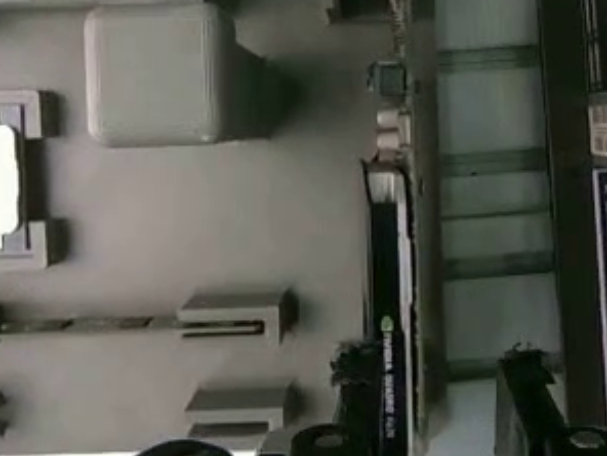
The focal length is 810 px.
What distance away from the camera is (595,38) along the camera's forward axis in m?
0.263

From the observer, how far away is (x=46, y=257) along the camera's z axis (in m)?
0.307

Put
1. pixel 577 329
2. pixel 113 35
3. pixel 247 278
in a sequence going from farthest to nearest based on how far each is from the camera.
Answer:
pixel 247 278, pixel 577 329, pixel 113 35

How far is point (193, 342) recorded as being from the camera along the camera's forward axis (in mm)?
295

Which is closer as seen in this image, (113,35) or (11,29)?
(113,35)

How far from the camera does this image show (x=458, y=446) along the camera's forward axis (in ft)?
1.048

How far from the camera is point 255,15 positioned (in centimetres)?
30.0

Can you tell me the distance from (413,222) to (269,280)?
0.096 meters

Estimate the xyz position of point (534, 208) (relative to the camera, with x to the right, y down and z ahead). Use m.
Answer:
(0.088, -0.007, 0.303)

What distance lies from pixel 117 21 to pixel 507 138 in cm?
17.8

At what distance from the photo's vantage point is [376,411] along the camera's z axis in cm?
12.6

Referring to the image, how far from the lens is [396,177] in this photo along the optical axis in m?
0.231

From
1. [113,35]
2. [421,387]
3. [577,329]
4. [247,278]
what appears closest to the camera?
[113,35]

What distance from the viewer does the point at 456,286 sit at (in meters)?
0.311

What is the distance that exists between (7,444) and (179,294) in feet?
0.287

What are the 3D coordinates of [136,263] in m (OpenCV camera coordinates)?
(-0.062, 0.013, 0.316)

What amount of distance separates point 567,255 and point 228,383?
0.444 ft

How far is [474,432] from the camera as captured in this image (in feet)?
1.042

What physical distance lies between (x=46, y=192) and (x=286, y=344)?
0.350 feet

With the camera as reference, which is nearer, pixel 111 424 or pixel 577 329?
pixel 577 329

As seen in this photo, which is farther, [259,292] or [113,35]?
[259,292]

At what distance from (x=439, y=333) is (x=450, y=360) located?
1.2 cm

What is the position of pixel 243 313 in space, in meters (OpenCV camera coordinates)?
(-0.020, 0.029, 0.290)
